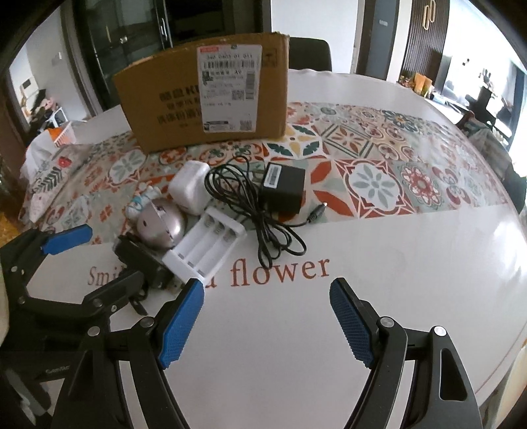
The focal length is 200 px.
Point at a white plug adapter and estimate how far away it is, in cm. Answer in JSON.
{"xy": [191, 188], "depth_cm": 17.9}
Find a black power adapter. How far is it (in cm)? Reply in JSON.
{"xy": [283, 190], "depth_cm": 18.5}
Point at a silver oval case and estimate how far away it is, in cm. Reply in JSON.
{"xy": [161, 228], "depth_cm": 17.3}
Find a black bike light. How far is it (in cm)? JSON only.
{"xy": [142, 261], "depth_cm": 15.6}
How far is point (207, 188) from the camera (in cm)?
18.5
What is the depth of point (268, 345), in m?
0.145
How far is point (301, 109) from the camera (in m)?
0.336
